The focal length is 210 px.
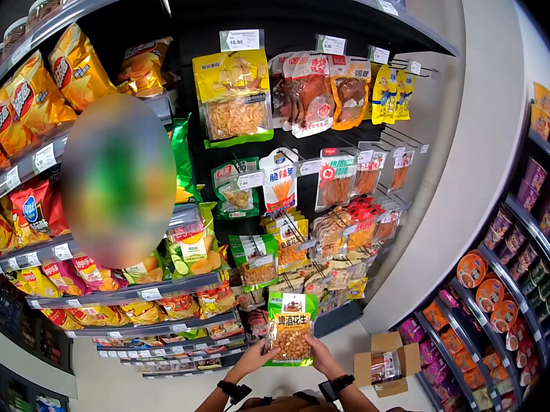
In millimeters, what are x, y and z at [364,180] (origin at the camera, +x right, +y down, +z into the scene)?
(367, -102, 811)

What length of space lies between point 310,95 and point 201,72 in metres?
0.271

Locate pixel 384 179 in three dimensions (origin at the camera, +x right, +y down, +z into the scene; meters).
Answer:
(0.474, -0.113, 0.827)

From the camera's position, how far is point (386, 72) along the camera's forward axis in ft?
1.785

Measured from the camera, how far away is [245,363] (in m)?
0.449

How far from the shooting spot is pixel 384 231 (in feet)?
3.347

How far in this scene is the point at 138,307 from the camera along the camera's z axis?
1.818 ft

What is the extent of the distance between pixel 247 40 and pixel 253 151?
43.0 cm

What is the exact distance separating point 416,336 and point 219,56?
188.3cm

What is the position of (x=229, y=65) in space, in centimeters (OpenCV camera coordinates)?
(-10.0, -32.3, 40.2)

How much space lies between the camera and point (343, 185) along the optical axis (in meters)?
0.747

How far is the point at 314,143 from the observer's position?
0.888m

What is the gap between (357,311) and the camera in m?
1.393

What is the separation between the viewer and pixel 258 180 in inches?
19.02

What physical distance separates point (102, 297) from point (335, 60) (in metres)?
0.990

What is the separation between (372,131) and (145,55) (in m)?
0.923

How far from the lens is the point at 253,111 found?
18.82 inches
